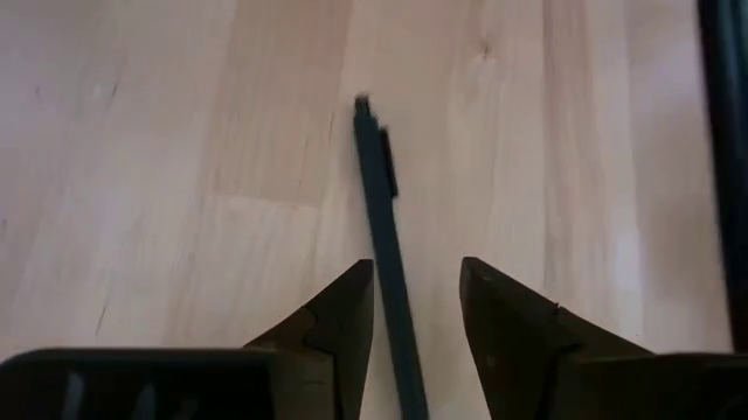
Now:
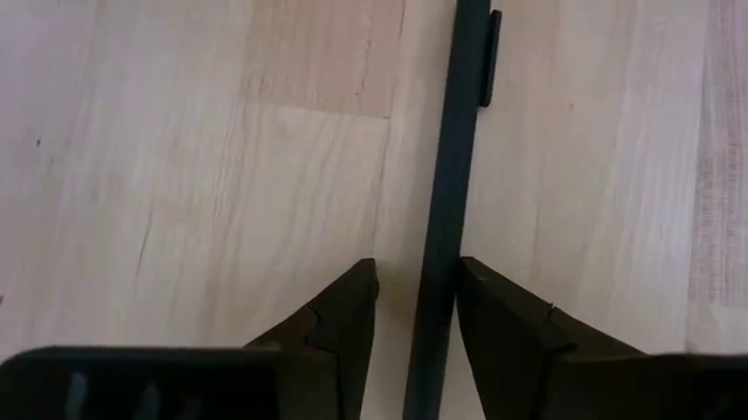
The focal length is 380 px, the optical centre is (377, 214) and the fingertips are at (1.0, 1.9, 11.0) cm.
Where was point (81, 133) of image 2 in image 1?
[49, 219]
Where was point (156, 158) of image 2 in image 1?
[118, 238]
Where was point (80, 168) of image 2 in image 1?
[45, 248]
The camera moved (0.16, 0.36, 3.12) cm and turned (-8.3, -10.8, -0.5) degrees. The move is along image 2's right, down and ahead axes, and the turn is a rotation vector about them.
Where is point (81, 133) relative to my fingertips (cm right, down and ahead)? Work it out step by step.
In image 1: (49, 219)
Lens distortion: small
With the camera's turn undone = (49, 219) rotated by (8.3, 10.8, 0.5) degrees = (156, 164)
Parallax in x = 156 - 81 = 75 px
Pixels from centre = 156 - 377 = -221 px
Depth = (focal length × move right - pixels from centre × move ahead) / parallax = (380 × 0.16 - (-221) × 3.12) / 75 = (60.8 - (-689.52)) / 75 = 750.32 / 75 = 10.0 cm
Right of the camera = (x - centre x) × depth / focal length = (81 - 377) × 10.0 / 380 = -7.8 cm
Down from the camera = (y - centre y) × depth / focal length = (133 - 214) × 10.0 / 380 = -2.1 cm
Offset = (right, down, depth) - fingertips = (-7.8, -2.1, 10.0) - (1.0, 1.9, 11.0) = (-8.8, -4.0, -1.0) cm
Would closing now pinch that exact spot? no
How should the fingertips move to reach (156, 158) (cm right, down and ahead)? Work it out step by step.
In image 1: (118, 238)
Lens distortion: small
With the camera's turn undone = (118, 238) rotated by (8.3, 10.8, 0.5) degrees = (212, 181)
Parallax in x = 212 - 156 = 56 px
Pixels from centre = 212 - 377 = -165 px
Depth = (focal length × move right - pixels from centre × move ahead) / parallax = (380 × 0.16 - (-165) × 3.12) / 56 = (60.8 - (-514.8)) / 56 = 575.6 / 56 = 10.3 cm
Right of the camera = (x - centre x) × depth / focal length = (156 - 377) × 10.3 / 380 = -6.0 cm
Down from the camera = (y - centre y) × depth / focal length = (158 - 214) × 10.3 / 380 = -1.5 cm
Offset = (right, down, depth) - fingertips = (-6.0, -1.5, 10.3) - (1.0, 1.9, 11.0) = (-7.0, -3.4, -0.7) cm
Would closing now pinch that exact spot? no
